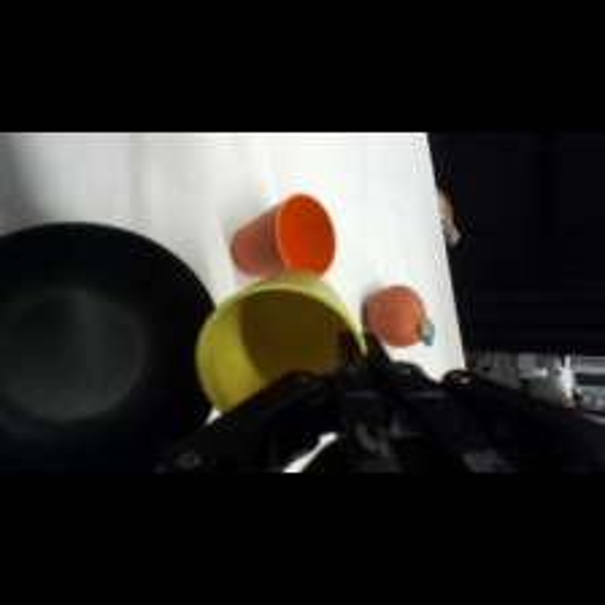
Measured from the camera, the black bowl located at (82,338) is 9.7 inches away.
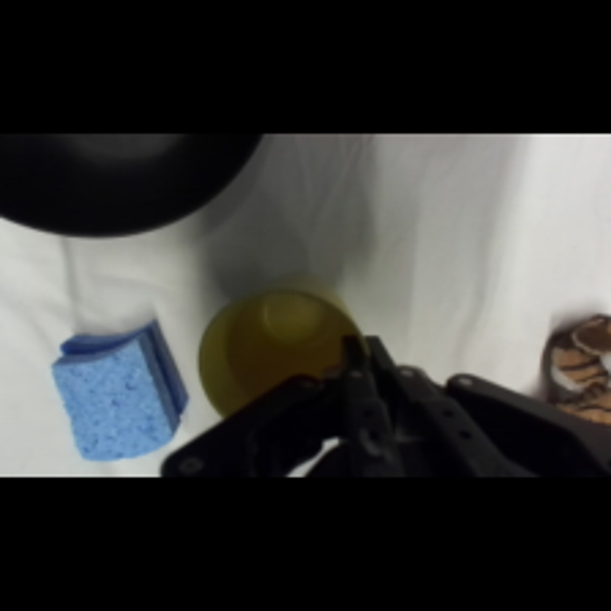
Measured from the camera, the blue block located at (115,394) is 7.7 inches away.
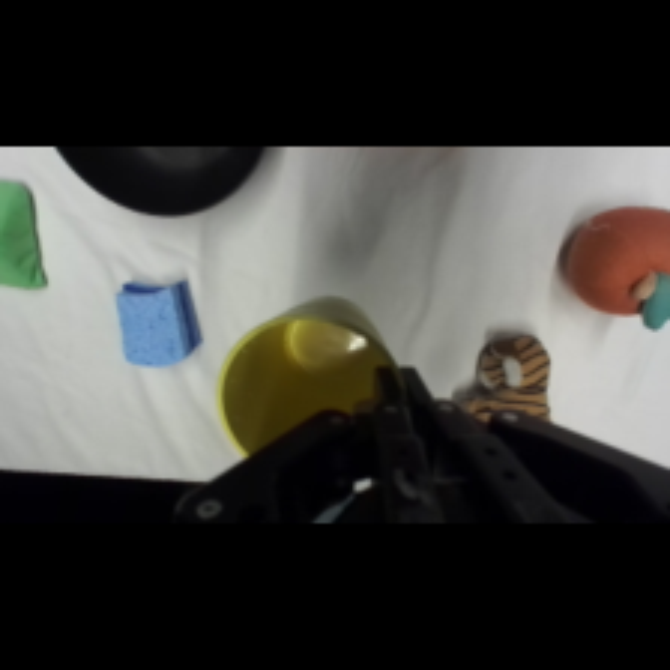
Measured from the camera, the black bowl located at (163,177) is 12.6 inches away.
